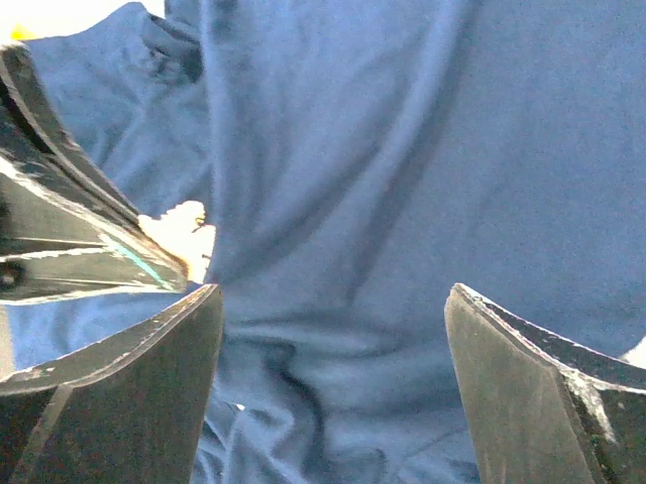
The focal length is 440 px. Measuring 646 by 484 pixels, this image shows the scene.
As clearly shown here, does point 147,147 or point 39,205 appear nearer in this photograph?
point 39,205

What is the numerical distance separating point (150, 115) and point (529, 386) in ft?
1.07

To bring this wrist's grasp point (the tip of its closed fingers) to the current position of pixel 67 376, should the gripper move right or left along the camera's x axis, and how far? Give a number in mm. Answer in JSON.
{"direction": "left", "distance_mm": 47}

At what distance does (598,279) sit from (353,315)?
12.4 centimetres

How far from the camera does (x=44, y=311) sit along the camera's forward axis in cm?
31.5

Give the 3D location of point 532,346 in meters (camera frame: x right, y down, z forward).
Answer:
(0.044, 0.022, 0.089)

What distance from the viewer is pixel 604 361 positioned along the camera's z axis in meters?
0.08

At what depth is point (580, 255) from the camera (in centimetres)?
21.3

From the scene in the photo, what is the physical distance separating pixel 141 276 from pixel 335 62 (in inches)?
7.34

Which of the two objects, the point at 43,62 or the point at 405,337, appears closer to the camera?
the point at 405,337

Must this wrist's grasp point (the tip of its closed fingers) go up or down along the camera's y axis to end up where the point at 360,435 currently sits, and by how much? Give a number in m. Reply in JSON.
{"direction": "down", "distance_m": 0.083}

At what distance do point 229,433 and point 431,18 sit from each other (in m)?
0.28

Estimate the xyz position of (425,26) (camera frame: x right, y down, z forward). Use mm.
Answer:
(66, -138, 277)

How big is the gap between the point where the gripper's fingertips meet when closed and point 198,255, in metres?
0.08

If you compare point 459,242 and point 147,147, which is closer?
point 459,242

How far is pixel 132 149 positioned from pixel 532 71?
0.907ft

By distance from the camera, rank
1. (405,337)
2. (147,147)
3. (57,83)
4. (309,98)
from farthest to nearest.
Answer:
(57,83) > (147,147) > (309,98) > (405,337)

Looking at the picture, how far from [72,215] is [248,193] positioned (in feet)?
0.39

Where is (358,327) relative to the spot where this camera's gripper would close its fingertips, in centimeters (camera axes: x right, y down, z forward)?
(1.6, 3.0, 9.2)

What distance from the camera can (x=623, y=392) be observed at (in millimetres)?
56

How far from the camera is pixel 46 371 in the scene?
7.9 centimetres

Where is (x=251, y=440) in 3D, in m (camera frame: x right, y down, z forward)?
(-0.036, 0.100, 0.220)

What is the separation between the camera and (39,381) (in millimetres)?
70

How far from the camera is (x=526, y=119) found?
241 mm

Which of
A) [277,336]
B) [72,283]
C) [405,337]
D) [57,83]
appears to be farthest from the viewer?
[57,83]

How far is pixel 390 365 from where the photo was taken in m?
0.23

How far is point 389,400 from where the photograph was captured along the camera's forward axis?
22.5 cm
